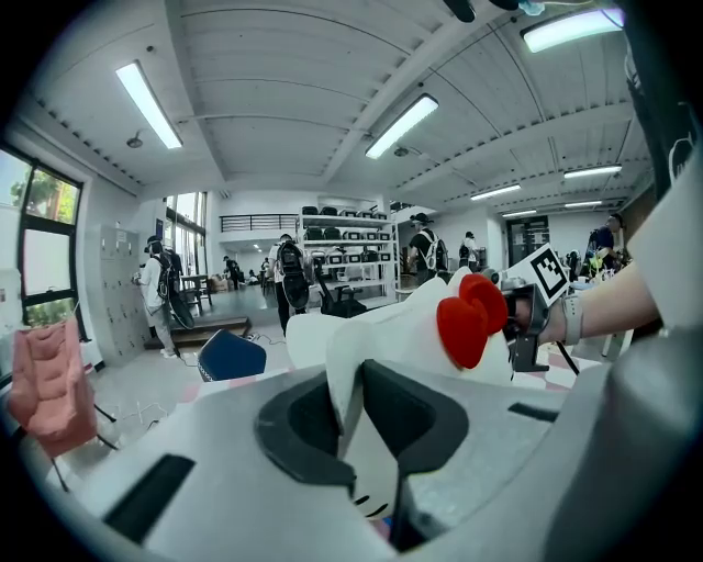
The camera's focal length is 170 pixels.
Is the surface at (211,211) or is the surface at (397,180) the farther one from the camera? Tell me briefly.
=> My answer is the surface at (211,211).
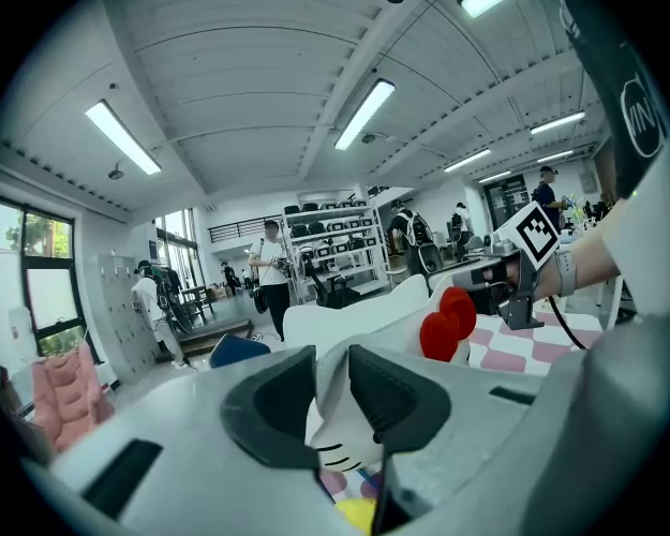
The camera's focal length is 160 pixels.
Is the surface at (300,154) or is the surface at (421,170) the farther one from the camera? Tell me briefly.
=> My answer is the surface at (421,170).
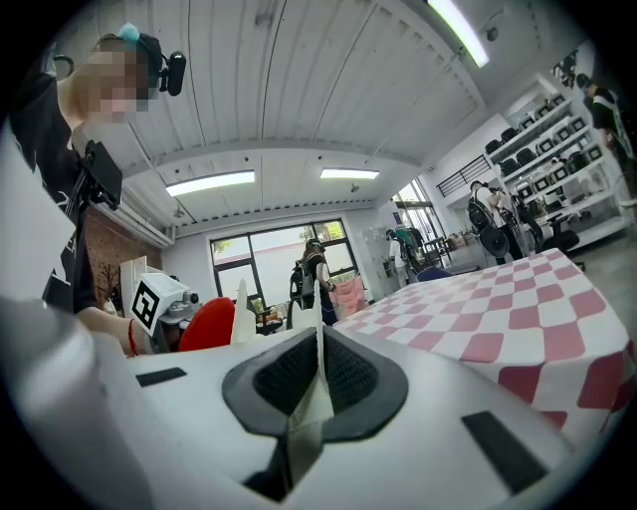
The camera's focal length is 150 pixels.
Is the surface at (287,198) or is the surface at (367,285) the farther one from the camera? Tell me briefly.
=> My answer is the surface at (367,285).
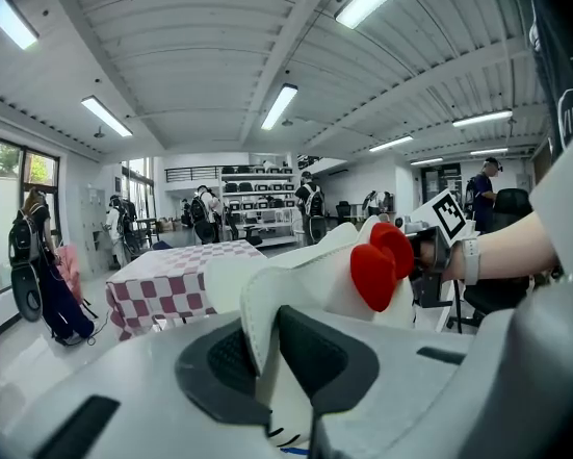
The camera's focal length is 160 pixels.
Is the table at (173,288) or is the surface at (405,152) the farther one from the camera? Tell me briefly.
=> My answer is the surface at (405,152).
